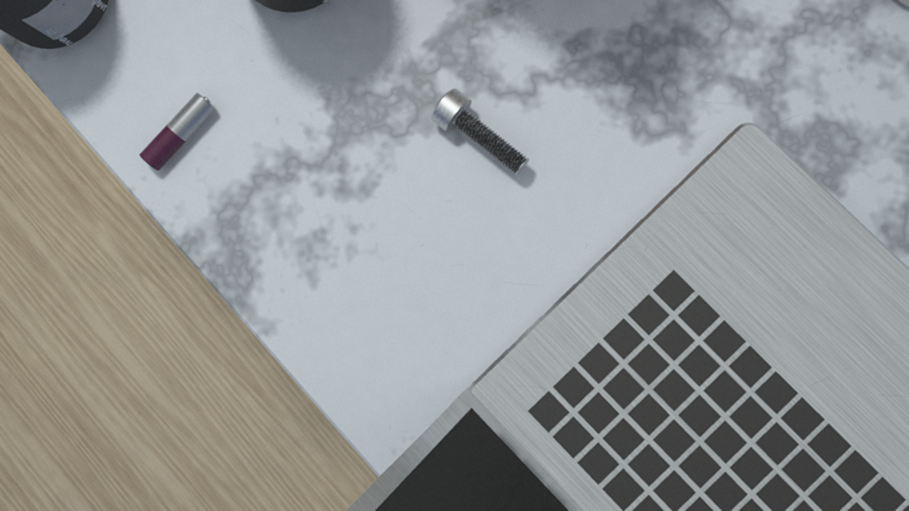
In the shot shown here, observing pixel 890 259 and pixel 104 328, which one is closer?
pixel 890 259

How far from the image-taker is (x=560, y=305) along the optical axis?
1.443ft

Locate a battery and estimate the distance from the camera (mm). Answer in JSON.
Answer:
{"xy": [177, 131], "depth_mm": 463}

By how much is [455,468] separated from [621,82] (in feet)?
0.772

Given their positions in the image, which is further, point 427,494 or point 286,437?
point 286,437

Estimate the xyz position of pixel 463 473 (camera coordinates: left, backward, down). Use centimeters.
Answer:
(-0.4, -39.5, 10.8)

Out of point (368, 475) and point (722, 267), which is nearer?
point (722, 267)

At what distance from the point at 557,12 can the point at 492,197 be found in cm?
11.5

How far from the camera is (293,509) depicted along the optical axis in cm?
116.9

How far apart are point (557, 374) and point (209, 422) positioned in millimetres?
881

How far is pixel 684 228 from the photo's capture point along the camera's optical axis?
1.438 ft

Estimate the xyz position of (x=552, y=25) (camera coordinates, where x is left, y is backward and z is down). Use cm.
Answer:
(-5.7, -46.6, -13.4)

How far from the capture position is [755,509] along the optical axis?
1.384 ft

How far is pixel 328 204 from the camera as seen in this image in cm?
46.7

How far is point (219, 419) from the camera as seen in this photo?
3.899 feet

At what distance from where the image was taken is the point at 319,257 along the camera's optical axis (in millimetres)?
465

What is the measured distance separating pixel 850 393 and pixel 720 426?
2.78 inches

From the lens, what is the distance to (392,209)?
1.521ft
